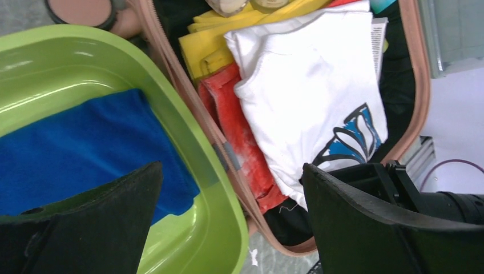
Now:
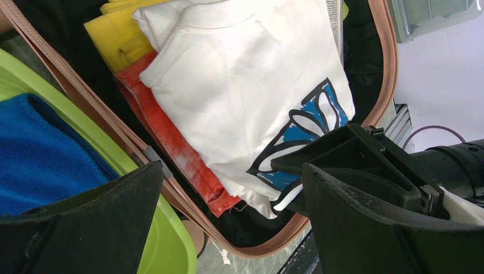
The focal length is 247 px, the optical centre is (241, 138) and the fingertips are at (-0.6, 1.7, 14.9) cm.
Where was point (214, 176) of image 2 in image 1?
[267, 177]
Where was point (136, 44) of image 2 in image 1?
[217, 57]
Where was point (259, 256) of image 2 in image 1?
[298, 254]
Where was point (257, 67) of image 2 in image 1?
[312, 87]
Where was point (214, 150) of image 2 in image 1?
[277, 155]
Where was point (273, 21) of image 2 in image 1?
[327, 50]
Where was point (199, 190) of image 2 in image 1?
[251, 187]
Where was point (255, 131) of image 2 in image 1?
[307, 142]
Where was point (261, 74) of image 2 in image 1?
[314, 94]
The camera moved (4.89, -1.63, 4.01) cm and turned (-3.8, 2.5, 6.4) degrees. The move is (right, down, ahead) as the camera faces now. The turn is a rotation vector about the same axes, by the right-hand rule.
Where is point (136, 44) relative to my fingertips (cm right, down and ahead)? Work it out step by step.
In image 1: (217, 57)
Lens distortion: small
Without the rotation = (217, 57) rotated by (3.8, -2.5, -6.4) degrees = (195, 42)
Shift in x = 195 - 136 = 59 px
Pixels from centre = 195 - 241 = -46 px
Depth = (focal length × move right - pixels from centre × move ahead) / shift = (247 × 4.89 - (-46) × 4.01) / 59 = (1207.83 - (-184.46)) / 59 = 1392.29 / 59 = 23.6 cm
Right of the camera = (x - centre x) × depth / focal length = (136 - 241) × 23.6 / 247 = -10.0 cm
Down from the camera = (y - centre y) × depth / focal length = (44 - 138) × 23.6 / 247 = -9.0 cm
From the fingertips = (right, down, depth) - fingertips = (-10.0, -9.0, 23.6) - (-0.6, 1.7, 14.9) = (-9.4, -10.7, 8.7) cm
If I closed now, would that point be between the fingertips? no
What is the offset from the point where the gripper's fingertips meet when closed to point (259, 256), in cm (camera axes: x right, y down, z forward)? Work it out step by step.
In image 1: (298, 254)
Lens distortion: small
Without the rotation = (298, 254) rotated by (3.8, -2.5, -6.4) degrees = (297, 227)
Shift in x = 297 - 259 = 38 px
Pixels from centre = 297 - 241 = 56 px
Depth = (focal length × move right - pixels from centre × move ahead) / shift = (247 × 4.89 - 56 × 4.01) / 38 = (1207.83 - 224.56) / 38 = 983.27 / 38 = 25.9 cm
Right of the camera ≈ 2.0 cm
Down from the camera ≈ 12.5 cm
From the fingertips = (right, down, depth) - fingertips = (2.0, 12.5, 25.9) - (-0.6, 1.7, 14.9) = (2.6, 10.8, 11.0) cm
If I closed now, would that point be between the fingertips? no
